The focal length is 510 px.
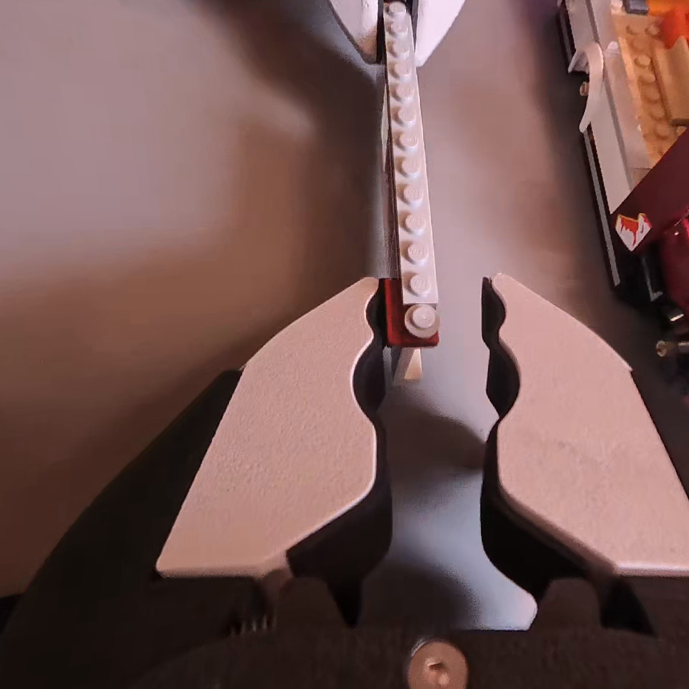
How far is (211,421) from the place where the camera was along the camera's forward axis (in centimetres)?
9.0

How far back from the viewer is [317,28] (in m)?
0.196

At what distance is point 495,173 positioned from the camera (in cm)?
17.7

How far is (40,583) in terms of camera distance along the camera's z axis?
0.071m

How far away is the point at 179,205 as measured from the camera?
0.571ft

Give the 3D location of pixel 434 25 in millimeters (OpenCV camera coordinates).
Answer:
(28, -96, 144)

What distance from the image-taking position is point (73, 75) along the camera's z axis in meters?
0.189

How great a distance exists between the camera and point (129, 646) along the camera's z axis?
0.063 metres

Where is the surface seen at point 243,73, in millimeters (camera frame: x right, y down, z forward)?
(-34, -100, 190)

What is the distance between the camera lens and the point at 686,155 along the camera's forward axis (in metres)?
0.120

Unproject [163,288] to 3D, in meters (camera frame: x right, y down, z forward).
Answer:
(-0.051, -0.018, 0.166)

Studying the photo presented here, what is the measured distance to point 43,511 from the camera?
0.149 meters
